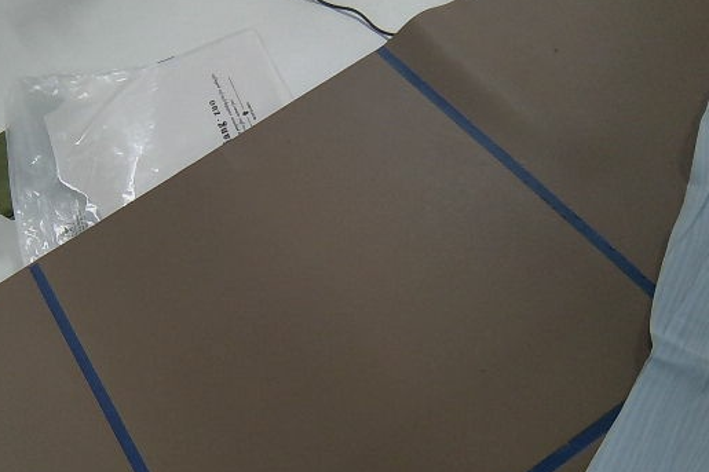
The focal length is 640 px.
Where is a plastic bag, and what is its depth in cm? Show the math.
Location: (95, 139)
Endpoints: (9, 180), (256, 34)
Size in the image = sqrt((256 - 9)^2 + (180 - 34)^2) = 287 px
Actual size: about 36.0 cm
Distance = focal length * actual size / size in the image = 640 * 36.0 / 287 = 80.3 cm
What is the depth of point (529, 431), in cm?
46.1
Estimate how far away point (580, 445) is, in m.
0.452
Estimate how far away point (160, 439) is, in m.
0.504
